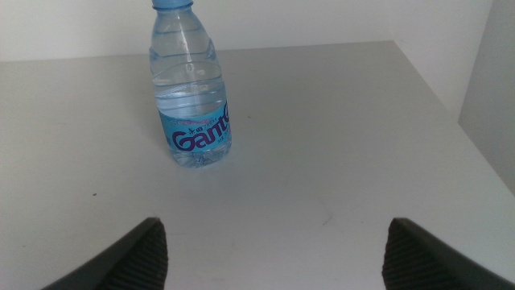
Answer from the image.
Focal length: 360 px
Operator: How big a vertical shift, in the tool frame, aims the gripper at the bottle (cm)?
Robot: 2.8 cm up.
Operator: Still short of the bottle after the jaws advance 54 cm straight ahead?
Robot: Nope.
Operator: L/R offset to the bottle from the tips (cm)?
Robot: 6.9 cm to the left.
